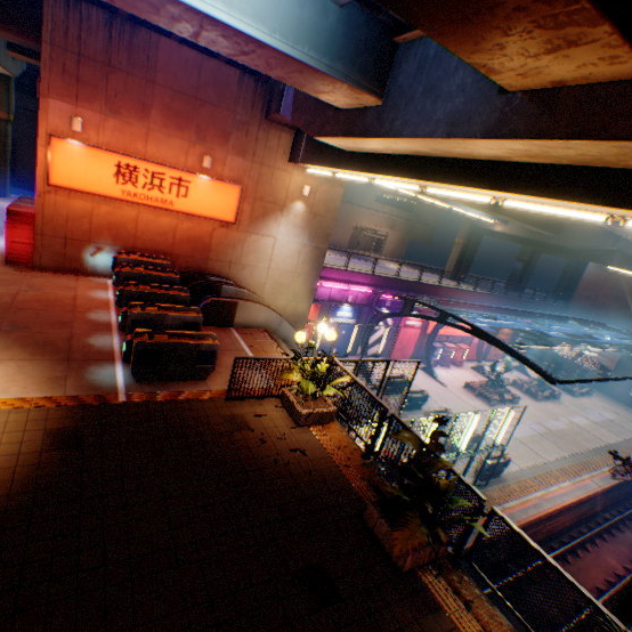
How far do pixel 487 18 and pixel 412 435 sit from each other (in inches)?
229

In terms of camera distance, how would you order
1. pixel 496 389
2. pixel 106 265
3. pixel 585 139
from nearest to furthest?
pixel 585 139 < pixel 106 265 < pixel 496 389

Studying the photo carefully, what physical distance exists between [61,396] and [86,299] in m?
5.66

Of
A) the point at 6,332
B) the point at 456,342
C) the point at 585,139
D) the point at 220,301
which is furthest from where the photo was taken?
the point at 456,342

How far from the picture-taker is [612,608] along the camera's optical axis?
585 centimetres

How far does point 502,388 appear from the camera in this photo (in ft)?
100.0

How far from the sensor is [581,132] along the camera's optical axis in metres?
5.29

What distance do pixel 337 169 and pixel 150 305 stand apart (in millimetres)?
7827

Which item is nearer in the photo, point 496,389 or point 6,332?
point 6,332

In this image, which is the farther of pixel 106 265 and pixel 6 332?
pixel 106 265

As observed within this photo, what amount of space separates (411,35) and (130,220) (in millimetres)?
11384

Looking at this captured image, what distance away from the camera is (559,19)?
4172 millimetres

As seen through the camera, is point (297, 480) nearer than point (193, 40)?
Yes

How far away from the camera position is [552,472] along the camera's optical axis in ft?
72.1

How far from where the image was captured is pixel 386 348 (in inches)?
1212

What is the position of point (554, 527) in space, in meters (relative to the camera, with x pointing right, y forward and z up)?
(12.29, 19.21, -10.89)

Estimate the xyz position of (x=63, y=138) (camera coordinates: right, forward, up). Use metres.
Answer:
(-8.45, 11.94, 5.93)

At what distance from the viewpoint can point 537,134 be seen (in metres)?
5.80

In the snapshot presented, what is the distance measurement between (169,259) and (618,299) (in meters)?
45.3

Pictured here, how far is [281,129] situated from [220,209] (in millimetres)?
4276

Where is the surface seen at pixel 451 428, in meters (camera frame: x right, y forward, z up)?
(5.47, 15.00, -4.55)

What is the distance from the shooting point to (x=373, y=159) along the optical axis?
11.3 meters

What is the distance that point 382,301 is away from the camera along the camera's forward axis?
28.4 m
